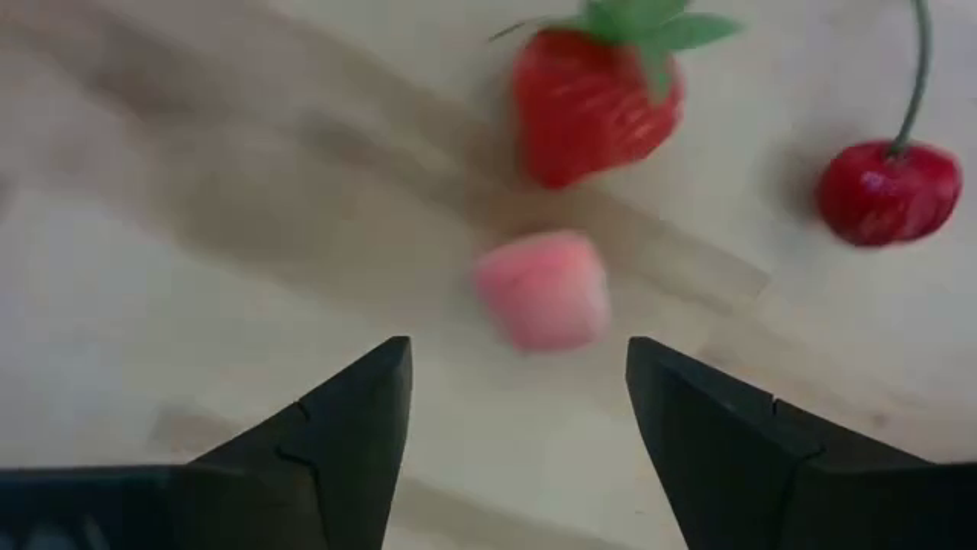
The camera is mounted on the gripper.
Could you tell me the side and height adjustment to line the gripper up with the small red strawberry @ (599,116)? (in centimetres) Answer in a sentence.
Aligning the claw with the small red strawberry @ (599,116) in the gripper frame takes 0.9 cm to the right and 5.1 cm up.
what is distance of the small red strawberry @ (599,116) to the camera
(in centimetres) Answer in a sentence.
Relative to the camera, the small red strawberry @ (599,116) sits at a depth of 8.8 cm.
